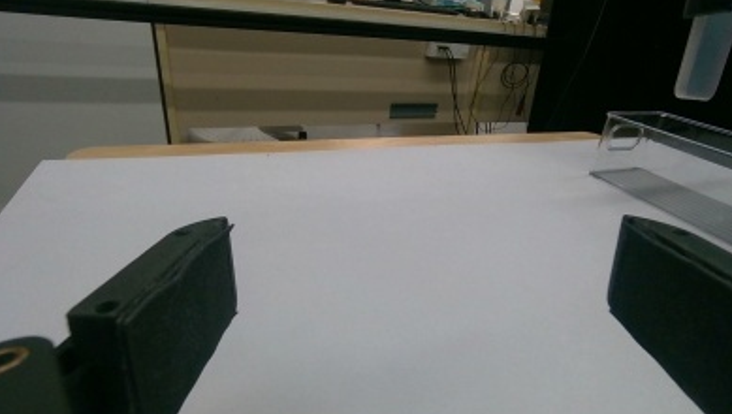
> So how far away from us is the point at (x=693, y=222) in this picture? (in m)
Approximately 0.378 meters.
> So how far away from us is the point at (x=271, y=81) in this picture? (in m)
Approximately 1.436 meters.
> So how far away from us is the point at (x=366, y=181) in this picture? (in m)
Approximately 0.403 meters.
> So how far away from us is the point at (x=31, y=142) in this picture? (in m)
Approximately 1.236 meters.
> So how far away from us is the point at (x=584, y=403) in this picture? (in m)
Approximately 0.188 meters.
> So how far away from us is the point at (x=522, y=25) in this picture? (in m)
Approximately 1.668 meters.
